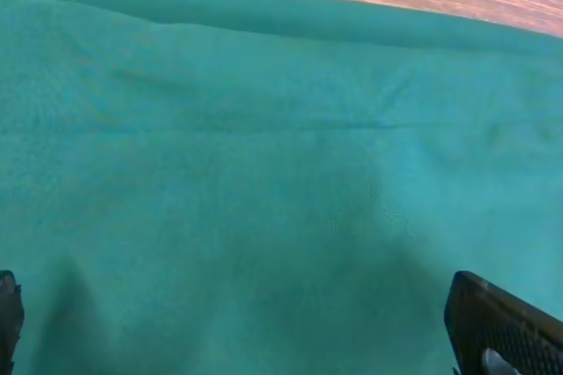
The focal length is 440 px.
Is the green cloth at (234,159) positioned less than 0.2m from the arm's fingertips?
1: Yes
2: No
1
